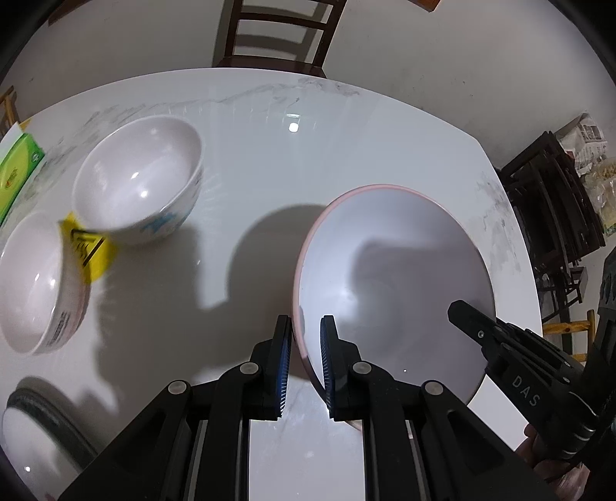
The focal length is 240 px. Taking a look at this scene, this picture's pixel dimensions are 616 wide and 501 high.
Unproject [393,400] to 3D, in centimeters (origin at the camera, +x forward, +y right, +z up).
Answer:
(5.9, 2.6, -4.2)

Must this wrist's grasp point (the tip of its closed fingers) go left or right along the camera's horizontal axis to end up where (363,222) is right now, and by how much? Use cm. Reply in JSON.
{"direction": "right", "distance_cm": 3.9}

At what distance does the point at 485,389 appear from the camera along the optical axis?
205 millimetres

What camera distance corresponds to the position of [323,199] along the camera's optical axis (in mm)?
229

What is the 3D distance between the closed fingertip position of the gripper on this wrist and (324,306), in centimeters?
4.3

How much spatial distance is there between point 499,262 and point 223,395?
40.0 cm

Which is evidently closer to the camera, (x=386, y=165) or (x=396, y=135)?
(x=386, y=165)

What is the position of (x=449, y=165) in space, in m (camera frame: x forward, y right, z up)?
(0.328, 0.243, 0.164)

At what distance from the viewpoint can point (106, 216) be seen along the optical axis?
0.147 metres

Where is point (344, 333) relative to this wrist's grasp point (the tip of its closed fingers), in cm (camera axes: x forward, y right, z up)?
(4.6, 2.9, -2.1)

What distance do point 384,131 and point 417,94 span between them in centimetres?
94.2

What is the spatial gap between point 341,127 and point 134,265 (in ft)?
0.958

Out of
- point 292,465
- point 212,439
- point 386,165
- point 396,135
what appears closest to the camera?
point 212,439

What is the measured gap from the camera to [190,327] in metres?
0.160

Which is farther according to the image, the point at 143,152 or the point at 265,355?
the point at 143,152

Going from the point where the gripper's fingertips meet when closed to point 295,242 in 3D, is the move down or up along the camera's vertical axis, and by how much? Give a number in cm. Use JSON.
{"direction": "up", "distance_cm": 5.1}

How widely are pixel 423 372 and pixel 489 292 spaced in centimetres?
7.8

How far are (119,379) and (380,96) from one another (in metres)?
0.548

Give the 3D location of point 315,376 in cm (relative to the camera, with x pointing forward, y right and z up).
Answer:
(9.2, 0.4, -4.9)

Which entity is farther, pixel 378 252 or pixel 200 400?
pixel 378 252

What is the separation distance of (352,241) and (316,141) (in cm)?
16.0

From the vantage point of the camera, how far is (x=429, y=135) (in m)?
0.348

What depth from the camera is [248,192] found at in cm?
21.1

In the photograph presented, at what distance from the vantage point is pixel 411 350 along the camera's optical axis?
6.64 inches

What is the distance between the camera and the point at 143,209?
0.179 meters

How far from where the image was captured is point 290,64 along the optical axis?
0.615 metres

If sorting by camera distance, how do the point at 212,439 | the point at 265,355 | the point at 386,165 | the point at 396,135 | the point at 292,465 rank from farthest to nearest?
the point at 396,135, the point at 386,165, the point at 292,465, the point at 265,355, the point at 212,439
